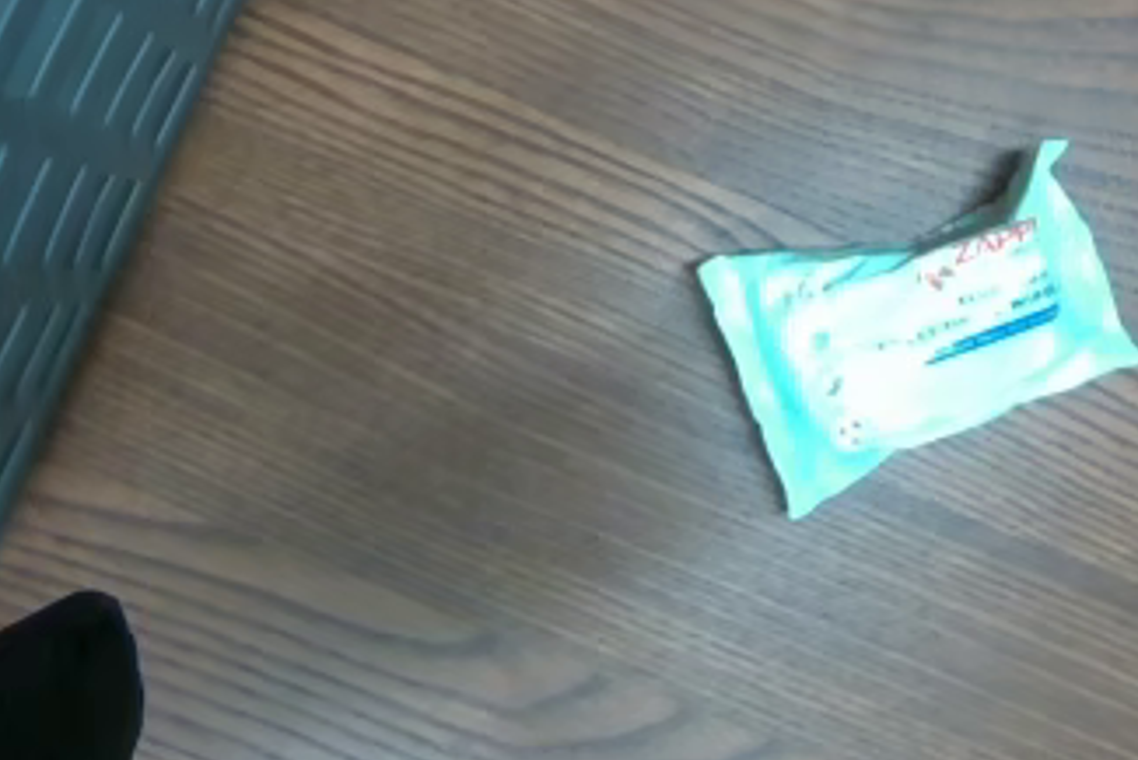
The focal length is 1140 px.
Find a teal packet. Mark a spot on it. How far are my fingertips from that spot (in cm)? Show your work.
Where the fingertips would meet: at (705, 661), depth ≈ 9.5 cm
Teal packet: at (894, 341), depth ≈ 35.0 cm
Forward = object depth − fingertip depth = 35.0 − 9.5 = 25.5 cm
Right of the fingertips ≈ 5.6 cm
Down from the fingertips ≈ -0.8 cm
Distance = √(forward² + right² + down²) = √(25.5² + 5.6² + (-0.8)²) = 26.1 cm
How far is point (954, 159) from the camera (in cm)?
38.5
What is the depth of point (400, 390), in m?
0.365
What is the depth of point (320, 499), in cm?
36.1
